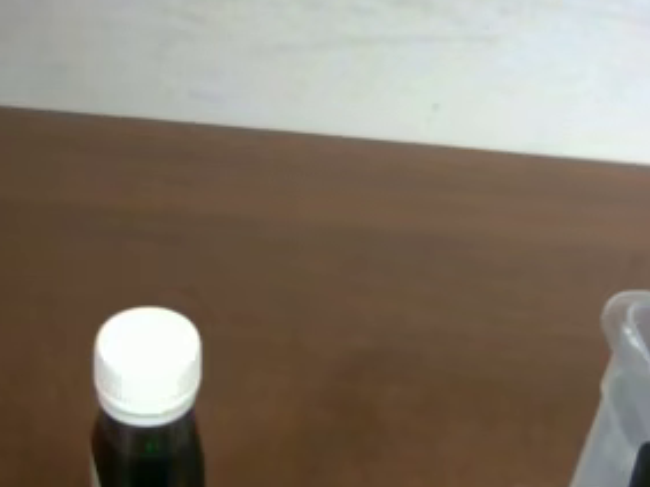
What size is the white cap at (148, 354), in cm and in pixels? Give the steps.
Actual size ≈ 3.3 cm
Edge pixels: (148, 308), (148, 426)
Size in the image = 426 - 308 = 118 px
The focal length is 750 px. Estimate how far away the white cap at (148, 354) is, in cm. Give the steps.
Depth = focal length · actual size / size in the image = 750 · 3.3 / 118 = 21.0 cm
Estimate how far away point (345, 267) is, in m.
0.46
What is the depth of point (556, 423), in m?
0.36
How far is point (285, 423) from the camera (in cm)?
34.0
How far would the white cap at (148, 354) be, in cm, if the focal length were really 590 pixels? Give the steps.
Depth = focal length · actual size / size in the image = 590 · 3.3 / 118 = 16.5 cm
